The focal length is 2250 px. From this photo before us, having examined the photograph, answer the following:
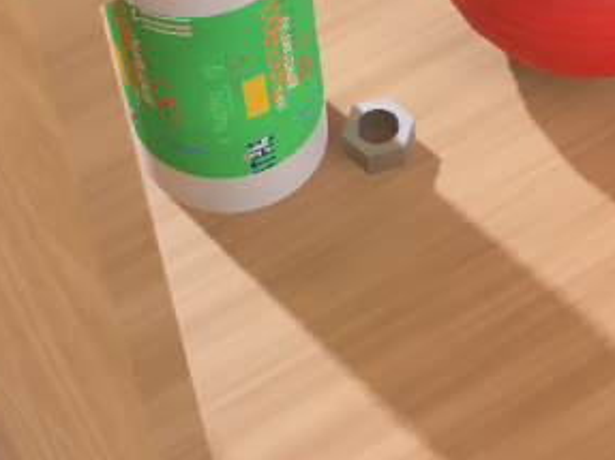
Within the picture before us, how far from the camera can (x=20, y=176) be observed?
32.5cm

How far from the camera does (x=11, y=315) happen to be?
1.399 ft

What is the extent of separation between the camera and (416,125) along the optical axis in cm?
56.6

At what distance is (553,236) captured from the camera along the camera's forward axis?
545 mm
